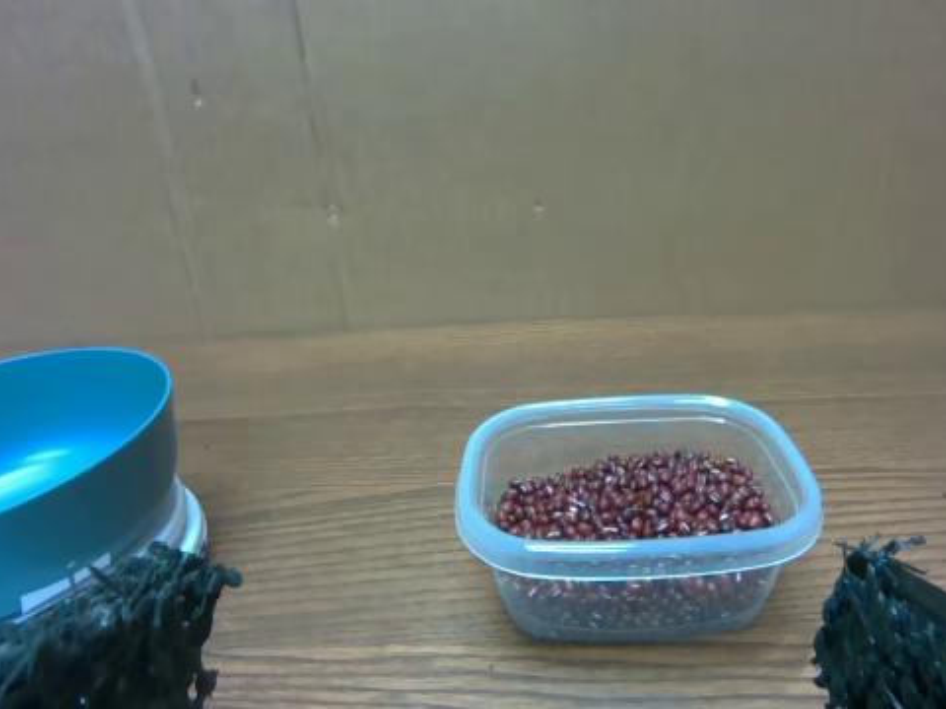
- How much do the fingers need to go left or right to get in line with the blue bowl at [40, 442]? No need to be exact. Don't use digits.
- left by twenty-eight centimetres
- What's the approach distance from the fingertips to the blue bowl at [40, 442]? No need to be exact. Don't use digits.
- twenty-four centimetres
